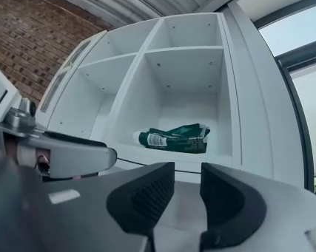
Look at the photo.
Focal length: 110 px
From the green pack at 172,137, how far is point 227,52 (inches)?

~10.3 in

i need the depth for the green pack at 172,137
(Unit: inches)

~8.9 in

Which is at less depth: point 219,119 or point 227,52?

Point 227,52

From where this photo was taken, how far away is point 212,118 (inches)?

~16.2 in

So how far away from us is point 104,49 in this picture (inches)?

~24.0 in

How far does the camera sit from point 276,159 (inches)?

~8.4 in

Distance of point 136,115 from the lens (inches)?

~13.5 in

